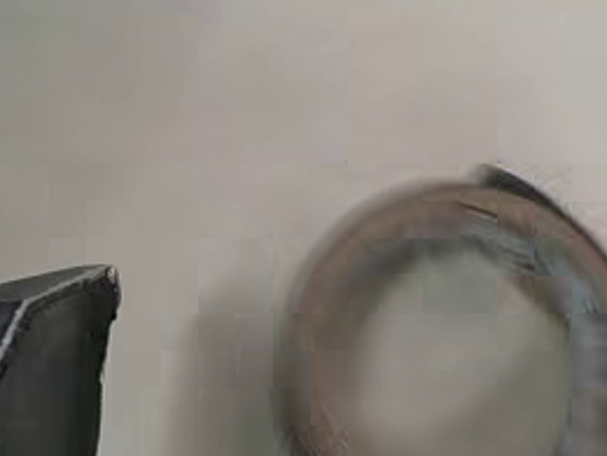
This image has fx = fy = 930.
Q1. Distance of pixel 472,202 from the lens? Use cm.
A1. Estimated at 12.0 cm.

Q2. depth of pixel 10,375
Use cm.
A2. Pixel 10,375 sits about 7.0 cm away.

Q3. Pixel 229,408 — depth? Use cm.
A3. 11.9 cm, roughly.

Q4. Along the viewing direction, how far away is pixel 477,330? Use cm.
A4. Approximately 12.1 cm.

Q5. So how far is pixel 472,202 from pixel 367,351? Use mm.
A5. It's about 24 mm.

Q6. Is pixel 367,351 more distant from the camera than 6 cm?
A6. yes

